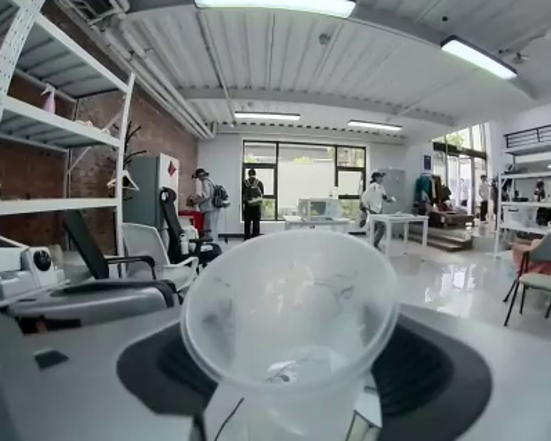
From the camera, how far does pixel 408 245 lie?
408.8cm

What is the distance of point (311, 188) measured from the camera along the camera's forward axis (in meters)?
5.045

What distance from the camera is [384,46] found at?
176.7 cm

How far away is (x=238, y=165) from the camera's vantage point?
4.966 m

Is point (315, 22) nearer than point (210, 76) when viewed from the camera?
Yes

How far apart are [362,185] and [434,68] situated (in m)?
3.299

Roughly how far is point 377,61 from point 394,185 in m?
3.570

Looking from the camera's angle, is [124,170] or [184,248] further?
[184,248]

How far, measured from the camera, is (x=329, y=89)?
2.995m

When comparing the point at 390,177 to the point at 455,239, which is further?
the point at 390,177

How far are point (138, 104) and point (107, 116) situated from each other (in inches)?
27.83

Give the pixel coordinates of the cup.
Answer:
[290,317]

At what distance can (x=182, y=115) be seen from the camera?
339.3 centimetres

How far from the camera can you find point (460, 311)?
147.8 cm

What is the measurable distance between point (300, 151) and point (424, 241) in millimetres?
3407

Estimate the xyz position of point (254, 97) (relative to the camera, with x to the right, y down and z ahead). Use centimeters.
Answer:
(-38.1, -205.5, 314.5)

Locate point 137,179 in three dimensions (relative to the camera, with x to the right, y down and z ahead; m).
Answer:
(-1.549, -0.429, 2.096)

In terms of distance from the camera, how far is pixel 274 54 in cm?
219.5
